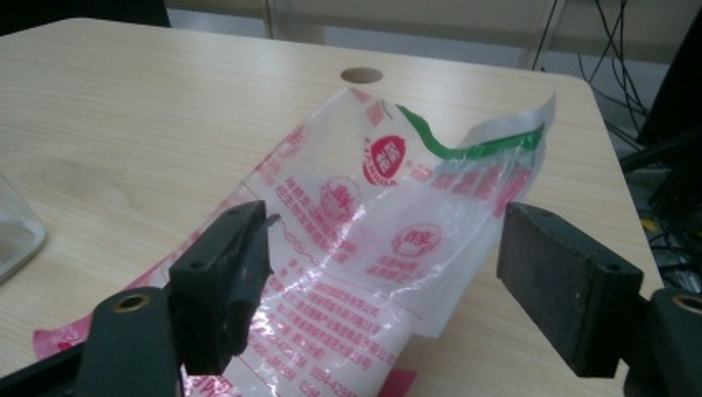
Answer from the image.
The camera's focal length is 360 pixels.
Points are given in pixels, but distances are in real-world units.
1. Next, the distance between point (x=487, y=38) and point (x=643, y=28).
50.1 centimetres.
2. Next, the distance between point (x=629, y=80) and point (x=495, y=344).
149.5 centimetres.
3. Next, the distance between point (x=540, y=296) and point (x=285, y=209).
10.0 centimetres.
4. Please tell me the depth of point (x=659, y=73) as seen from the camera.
121.9 centimetres.
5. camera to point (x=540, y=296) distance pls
8.3 centimetres.
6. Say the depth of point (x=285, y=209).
15.1 centimetres.
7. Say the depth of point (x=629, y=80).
125.6 centimetres.
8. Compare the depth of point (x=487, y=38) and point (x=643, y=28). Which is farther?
Point (x=487, y=38).
